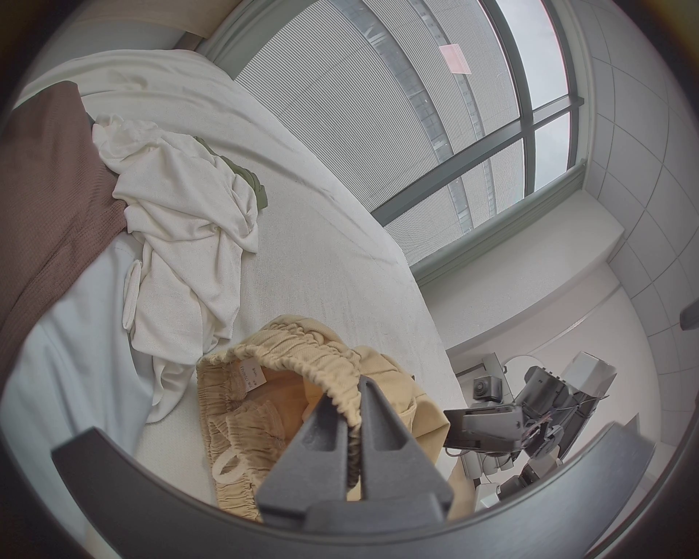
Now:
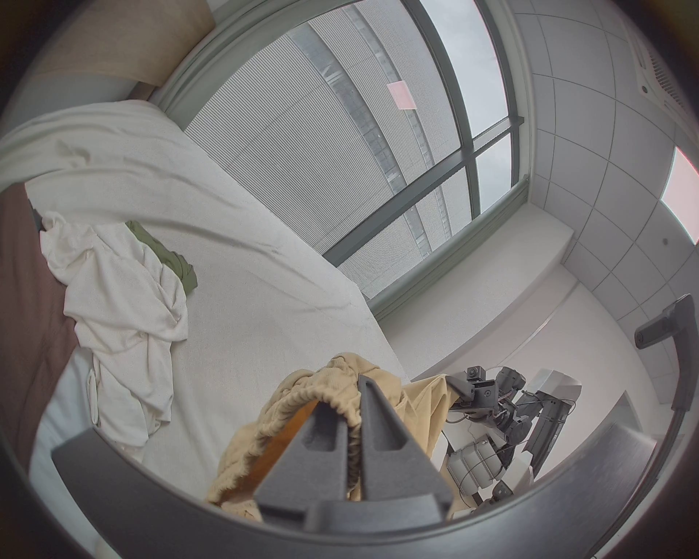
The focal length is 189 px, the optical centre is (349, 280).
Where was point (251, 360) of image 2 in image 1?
[318, 289]
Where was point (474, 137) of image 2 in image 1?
[534, 108]
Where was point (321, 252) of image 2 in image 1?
[368, 210]
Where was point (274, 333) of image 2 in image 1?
[337, 269]
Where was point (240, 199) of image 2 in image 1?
[296, 145]
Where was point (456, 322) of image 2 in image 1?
[495, 301]
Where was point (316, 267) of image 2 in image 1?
[367, 221]
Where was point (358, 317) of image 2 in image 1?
[404, 277]
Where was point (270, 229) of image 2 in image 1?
[325, 176]
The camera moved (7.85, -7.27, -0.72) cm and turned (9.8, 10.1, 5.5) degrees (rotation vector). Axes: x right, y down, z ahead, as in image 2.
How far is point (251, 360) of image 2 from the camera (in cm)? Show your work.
Match in image 1: (318, 289)
Lens distortion: too large to triangulate
Estimated depth ~ 31.8 cm
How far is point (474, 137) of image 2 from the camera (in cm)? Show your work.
Match in image 1: (534, 108)
Lens distortion: too large to triangulate
Estimated depth ~ 130.2 cm
